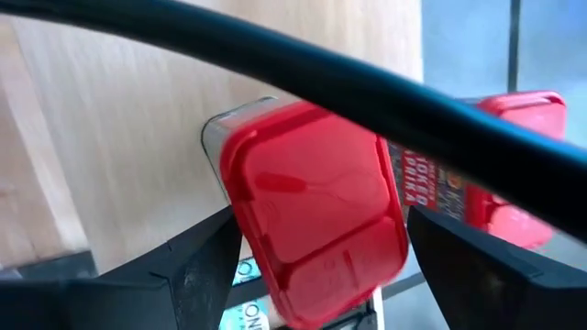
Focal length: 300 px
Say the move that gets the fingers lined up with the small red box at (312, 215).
Correction is 0.6 centimeters left and 1.0 centimeters up.
